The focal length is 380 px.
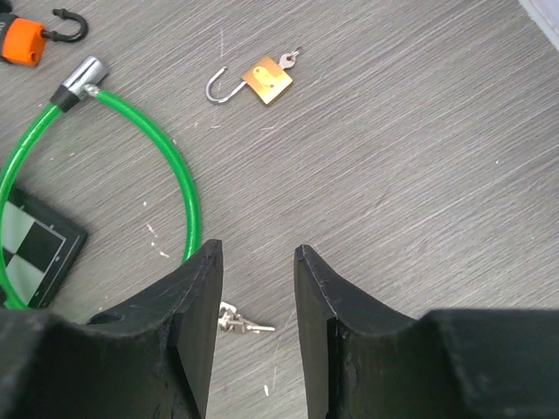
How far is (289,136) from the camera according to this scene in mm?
337

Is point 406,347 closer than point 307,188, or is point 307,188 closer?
point 406,347

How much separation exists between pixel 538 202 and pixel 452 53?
0.473 feet

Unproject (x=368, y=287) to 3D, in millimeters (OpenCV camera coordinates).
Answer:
(73, 65, 316)

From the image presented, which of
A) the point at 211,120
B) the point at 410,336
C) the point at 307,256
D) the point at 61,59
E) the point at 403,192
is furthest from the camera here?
the point at 61,59

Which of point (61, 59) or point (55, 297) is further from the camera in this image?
point (61, 59)

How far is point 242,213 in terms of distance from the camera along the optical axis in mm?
332

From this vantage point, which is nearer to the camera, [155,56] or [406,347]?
[406,347]

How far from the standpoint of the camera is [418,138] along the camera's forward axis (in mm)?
326

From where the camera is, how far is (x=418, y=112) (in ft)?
1.08

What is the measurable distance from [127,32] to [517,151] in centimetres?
37.2

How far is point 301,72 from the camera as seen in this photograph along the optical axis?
1.124 feet

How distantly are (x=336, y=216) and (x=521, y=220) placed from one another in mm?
147

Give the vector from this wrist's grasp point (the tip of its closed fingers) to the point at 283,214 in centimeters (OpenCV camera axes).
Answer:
(1.2, -1.3, 18.0)

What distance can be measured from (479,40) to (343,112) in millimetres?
131

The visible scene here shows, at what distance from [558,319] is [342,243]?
11.33 inches

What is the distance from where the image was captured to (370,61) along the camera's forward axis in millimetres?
338

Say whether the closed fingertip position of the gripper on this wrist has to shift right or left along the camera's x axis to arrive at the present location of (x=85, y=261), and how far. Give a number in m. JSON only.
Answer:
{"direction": "left", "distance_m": 0.171}

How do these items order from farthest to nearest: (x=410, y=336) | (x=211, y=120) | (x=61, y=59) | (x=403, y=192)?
(x=61, y=59), (x=211, y=120), (x=403, y=192), (x=410, y=336)

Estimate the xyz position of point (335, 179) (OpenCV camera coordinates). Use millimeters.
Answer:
(48, -26, 328)

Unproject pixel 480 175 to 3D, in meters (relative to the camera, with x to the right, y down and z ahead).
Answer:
(0.166, -0.029, 0.317)

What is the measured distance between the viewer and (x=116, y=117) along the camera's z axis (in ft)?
1.17

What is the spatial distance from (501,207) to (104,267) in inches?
13.66

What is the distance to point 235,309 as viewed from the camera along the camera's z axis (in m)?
0.32

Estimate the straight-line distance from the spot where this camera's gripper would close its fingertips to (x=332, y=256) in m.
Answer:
0.18

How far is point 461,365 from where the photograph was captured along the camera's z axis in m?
0.03

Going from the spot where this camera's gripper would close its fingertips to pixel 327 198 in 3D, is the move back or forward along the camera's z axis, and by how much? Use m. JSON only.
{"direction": "forward", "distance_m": 0.178}
